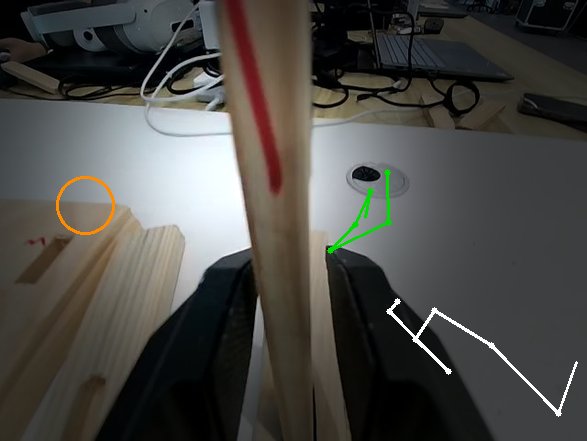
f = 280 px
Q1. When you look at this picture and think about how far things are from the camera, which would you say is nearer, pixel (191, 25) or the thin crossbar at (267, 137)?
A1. thin crossbar at (267, 137)

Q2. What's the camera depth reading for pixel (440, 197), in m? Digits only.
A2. 0.249

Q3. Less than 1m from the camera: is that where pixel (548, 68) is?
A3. yes

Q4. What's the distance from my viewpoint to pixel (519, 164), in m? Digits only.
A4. 0.290

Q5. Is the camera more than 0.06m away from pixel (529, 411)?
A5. yes

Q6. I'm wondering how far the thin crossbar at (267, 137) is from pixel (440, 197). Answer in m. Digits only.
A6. 0.241

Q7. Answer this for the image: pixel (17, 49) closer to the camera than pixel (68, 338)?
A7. no

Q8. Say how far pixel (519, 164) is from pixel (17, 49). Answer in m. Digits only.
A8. 0.818

